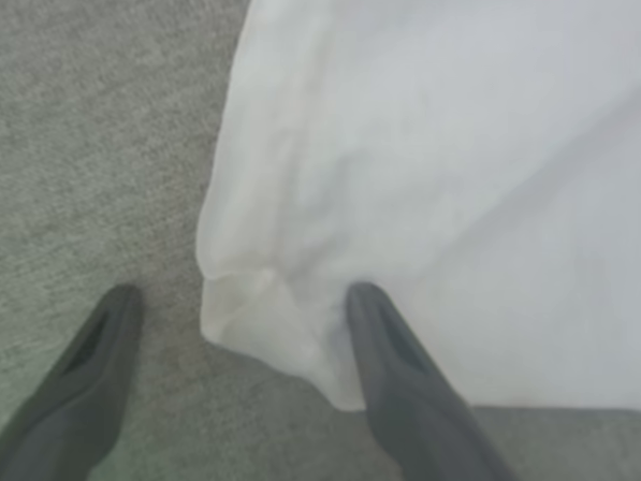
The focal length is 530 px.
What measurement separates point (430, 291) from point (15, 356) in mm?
81

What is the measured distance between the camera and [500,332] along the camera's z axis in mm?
108

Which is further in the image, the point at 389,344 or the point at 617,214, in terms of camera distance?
the point at 617,214

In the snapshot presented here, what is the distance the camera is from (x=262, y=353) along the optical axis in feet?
0.323

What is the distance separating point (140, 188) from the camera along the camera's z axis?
9.9 cm

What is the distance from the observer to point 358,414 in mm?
101

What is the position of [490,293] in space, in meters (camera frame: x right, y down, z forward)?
(0.034, 0.011, 0.109)

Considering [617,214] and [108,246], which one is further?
[617,214]

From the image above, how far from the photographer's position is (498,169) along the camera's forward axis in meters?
0.112

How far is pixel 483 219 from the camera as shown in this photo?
11.0cm

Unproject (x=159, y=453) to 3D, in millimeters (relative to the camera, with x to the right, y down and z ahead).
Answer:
(-30, 40, 93)

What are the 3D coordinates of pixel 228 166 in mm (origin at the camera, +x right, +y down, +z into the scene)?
(-18, -14, 101)

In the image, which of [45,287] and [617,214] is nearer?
[45,287]

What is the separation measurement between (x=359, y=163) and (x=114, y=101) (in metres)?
0.050

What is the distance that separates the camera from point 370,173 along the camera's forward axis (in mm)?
106

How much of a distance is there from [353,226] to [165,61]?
0.050 m

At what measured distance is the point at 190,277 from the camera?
0.098m

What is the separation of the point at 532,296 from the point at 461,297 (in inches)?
0.59

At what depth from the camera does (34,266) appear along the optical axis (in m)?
0.093

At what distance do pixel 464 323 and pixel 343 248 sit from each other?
2.9cm

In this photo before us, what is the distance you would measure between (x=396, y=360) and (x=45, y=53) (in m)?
0.089
